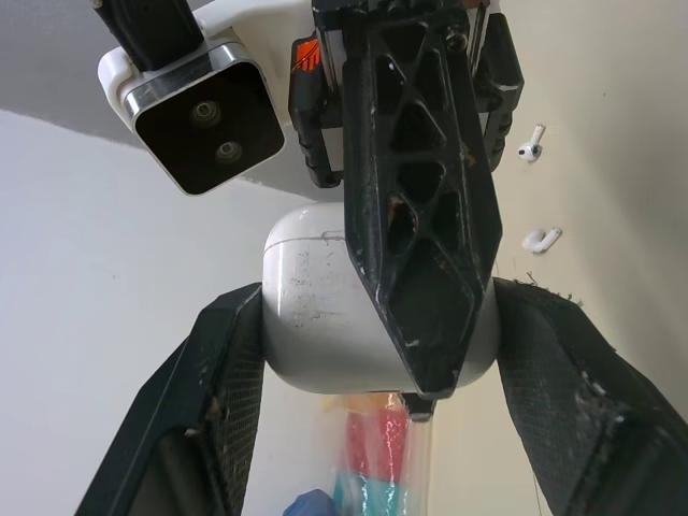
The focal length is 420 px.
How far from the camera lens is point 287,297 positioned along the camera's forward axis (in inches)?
3.47

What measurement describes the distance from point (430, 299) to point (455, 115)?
0.04 m

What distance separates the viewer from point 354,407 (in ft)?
1.75

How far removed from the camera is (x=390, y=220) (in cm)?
7.5

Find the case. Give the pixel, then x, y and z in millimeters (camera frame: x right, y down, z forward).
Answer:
(324, 312), at (-4, 11, 86)

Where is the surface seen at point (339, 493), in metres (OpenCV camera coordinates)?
(-0.007, 0.309, 0.550)

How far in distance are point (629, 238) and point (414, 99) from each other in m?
0.20

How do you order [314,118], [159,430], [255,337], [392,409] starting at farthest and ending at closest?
1. [392,409]
2. [314,118]
3. [255,337]
4. [159,430]

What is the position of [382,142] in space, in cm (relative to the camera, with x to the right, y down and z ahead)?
(0.7, -2.2, 7.8)

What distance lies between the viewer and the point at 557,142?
1.072 feet

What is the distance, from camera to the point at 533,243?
1.044ft

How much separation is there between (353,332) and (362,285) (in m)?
0.01

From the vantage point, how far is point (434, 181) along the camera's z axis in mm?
76

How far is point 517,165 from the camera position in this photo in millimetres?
384

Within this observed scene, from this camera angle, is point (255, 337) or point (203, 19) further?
point (203, 19)

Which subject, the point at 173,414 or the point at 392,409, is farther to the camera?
the point at 392,409

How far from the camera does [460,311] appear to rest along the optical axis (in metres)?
0.07

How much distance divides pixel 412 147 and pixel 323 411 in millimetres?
626
